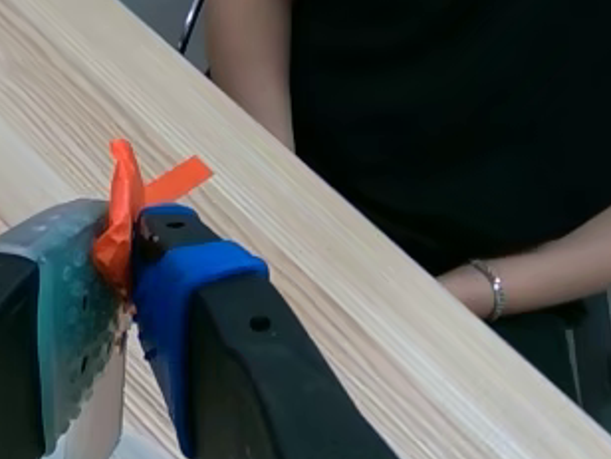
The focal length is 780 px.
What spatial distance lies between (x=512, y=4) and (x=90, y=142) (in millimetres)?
349

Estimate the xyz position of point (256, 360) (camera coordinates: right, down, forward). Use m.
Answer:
(-0.005, 0.014, 0.083)

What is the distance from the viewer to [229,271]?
10.1 centimetres

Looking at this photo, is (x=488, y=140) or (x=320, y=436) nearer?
(x=320, y=436)

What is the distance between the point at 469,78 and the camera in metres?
0.660

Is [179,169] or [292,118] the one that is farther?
[292,118]

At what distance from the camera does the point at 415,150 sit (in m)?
0.696

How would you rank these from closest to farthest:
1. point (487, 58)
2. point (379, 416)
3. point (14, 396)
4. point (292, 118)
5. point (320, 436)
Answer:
1. point (320, 436)
2. point (14, 396)
3. point (379, 416)
4. point (487, 58)
5. point (292, 118)

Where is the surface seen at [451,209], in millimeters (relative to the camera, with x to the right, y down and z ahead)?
(126, -18, 708)

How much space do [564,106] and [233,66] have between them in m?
0.288

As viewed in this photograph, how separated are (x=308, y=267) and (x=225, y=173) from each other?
86mm

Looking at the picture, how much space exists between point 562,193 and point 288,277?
0.305m

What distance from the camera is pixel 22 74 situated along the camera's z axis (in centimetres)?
51.6

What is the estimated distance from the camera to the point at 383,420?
467mm

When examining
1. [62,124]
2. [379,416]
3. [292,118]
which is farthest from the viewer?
[292,118]

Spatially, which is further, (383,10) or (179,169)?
(383,10)

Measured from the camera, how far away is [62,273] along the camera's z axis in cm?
10.8

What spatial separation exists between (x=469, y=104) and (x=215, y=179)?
9.96 inches

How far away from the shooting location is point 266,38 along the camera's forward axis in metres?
0.720

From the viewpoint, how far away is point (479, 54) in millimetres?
650

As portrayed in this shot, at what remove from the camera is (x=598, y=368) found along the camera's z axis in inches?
56.58

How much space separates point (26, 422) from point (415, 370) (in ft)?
1.355

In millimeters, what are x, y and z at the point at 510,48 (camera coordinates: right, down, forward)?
(162, -145, 643)
